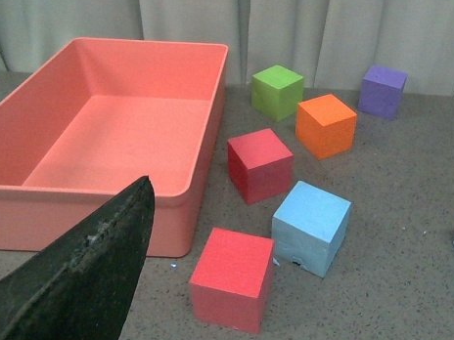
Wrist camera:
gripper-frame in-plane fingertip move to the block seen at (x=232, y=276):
Left by 4.8 cm / down by 20.9 cm
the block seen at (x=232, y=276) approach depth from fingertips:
13.8 cm
